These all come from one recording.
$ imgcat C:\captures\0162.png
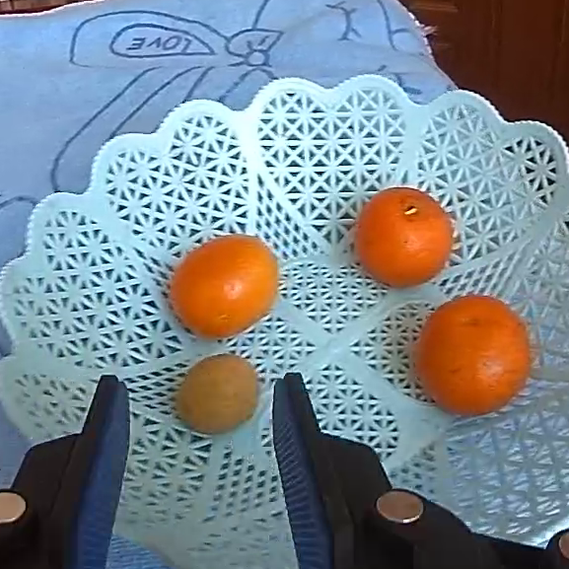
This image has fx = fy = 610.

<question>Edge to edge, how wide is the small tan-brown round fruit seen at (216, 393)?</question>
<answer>approx. 2.9 cm</answer>
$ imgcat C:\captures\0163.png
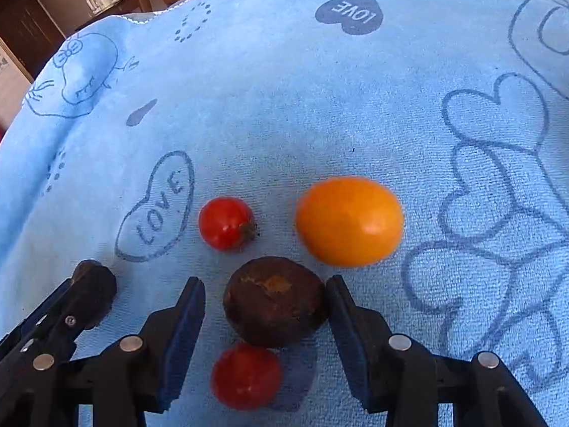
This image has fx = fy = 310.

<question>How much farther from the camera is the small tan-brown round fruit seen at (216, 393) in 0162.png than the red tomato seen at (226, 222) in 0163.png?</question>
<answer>4.5 cm</answer>
